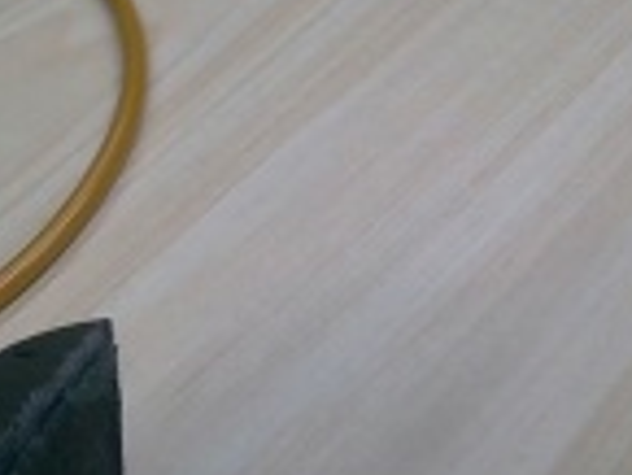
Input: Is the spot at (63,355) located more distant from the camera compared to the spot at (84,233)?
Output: no
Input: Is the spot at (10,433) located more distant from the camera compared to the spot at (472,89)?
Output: no
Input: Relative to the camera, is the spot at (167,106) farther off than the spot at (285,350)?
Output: yes
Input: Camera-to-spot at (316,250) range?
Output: 180 millimetres
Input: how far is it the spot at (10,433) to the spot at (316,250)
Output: 108 millimetres
